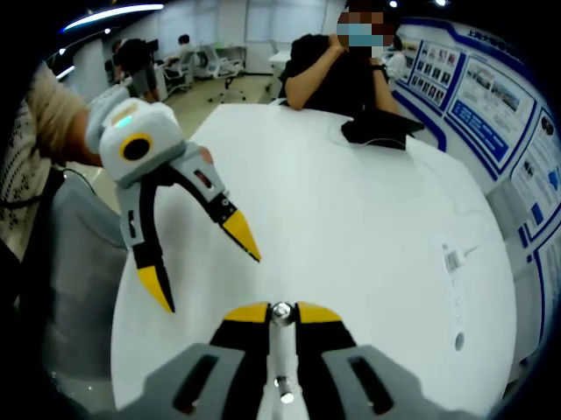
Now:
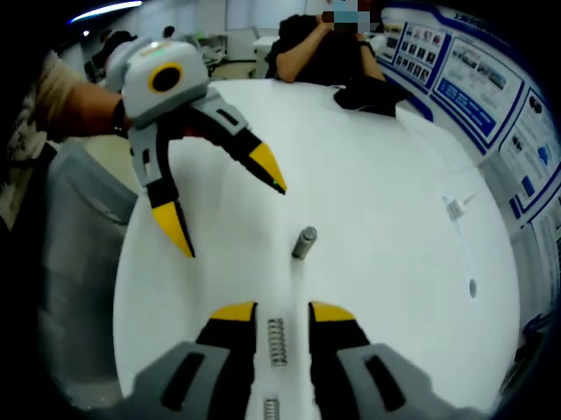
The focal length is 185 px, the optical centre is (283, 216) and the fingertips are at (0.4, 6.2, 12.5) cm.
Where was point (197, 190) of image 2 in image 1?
[188, 233]
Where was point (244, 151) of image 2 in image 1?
[220, 218]
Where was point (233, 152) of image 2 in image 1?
[212, 215]
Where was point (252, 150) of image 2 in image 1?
[225, 220]
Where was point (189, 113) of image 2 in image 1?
[169, 172]
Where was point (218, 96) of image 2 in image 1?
[197, 153]
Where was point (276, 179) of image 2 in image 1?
[249, 249]
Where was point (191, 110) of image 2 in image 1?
[170, 169]
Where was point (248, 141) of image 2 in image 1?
[223, 209]
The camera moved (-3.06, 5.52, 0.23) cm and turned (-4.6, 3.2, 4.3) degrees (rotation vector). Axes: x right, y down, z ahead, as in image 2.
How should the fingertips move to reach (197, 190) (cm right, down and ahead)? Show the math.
Match in image 1: (188, 233)
Lens distortion: too large to triangulate
Depth by eye ≈ 23.4 cm
Right of the camera ≈ -11.9 cm
Down from the camera ≈ -3.6 cm
From the fingertips = (right, down, depth) − fingertips = (-11.9, -3.6, 23.4) − (0.4, 6.2, 12.5) = (-12.3, -9.8, 10.9) cm
Between the fingers? no
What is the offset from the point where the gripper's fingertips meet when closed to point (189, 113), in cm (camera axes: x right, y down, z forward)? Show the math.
Match in image 1: (169, 172)
Lens distortion: too large to triangulate
Depth by eye ≈ 13.8 cm
Right of the camera ≈ -8.8 cm
Down from the camera ≈ -9.7 cm
From the fingertips = (right, down, depth) − fingertips = (-8.8, -9.7, 13.8) − (0.4, 6.2, 12.5) = (-9.2, -15.9, 1.3) cm
Between the fingers? no
